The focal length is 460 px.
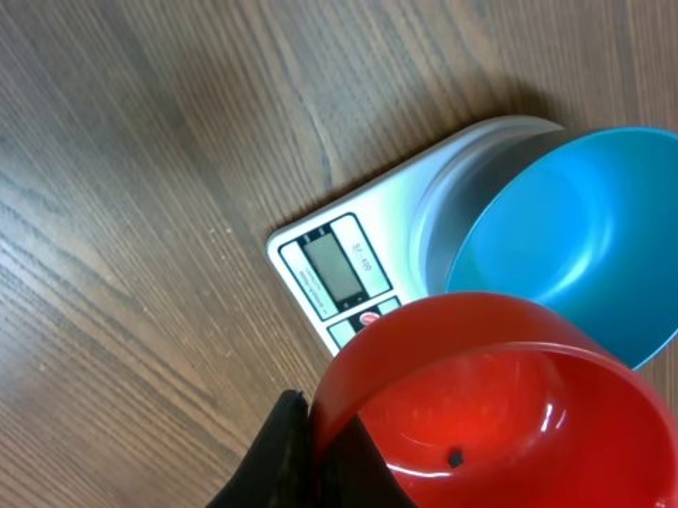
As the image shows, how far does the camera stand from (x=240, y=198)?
0.953ft

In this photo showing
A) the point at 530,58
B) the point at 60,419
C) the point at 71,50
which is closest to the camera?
the point at 71,50

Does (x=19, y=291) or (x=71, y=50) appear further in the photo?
(x=19, y=291)

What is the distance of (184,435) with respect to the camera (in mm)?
358

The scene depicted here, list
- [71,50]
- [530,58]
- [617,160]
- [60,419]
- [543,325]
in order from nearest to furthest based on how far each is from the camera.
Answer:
[543,325], [71,50], [617,160], [530,58], [60,419]

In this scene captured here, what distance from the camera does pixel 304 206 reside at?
30.3cm

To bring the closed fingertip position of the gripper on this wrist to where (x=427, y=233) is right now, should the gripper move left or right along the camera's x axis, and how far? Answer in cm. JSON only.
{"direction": "right", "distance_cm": 5.8}

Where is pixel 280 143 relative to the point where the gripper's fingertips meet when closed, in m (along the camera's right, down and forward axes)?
(-0.032, -0.102, 0.187)

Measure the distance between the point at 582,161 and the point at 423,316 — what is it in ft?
0.80

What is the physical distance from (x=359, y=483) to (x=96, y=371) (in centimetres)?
31.5

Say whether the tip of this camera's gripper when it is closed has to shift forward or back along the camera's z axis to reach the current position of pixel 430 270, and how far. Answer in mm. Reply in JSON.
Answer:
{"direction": "forward", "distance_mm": 170}

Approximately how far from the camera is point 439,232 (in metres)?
0.26

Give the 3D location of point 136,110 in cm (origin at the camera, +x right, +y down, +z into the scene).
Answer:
(-11.5, -8.1, 25.5)

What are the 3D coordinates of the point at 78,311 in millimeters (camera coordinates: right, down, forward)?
(-172, 38, 296)

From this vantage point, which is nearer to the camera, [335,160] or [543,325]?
[543,325]

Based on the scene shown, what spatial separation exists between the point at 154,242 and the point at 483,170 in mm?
203

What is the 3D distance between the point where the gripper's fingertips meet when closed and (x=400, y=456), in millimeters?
24

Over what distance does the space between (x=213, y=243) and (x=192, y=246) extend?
0.045ft

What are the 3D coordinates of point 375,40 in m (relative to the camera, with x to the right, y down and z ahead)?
(0.021, -0.126, 0.271)

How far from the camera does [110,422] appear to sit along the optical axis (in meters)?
0.34

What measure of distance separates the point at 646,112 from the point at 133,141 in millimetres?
351

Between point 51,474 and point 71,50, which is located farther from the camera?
point 51,474

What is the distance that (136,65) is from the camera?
24.6 cm

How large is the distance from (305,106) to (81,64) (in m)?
0.12

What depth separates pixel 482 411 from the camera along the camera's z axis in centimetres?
10.2

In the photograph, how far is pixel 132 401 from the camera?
334 millimetres

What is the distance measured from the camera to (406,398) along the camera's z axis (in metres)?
0.10
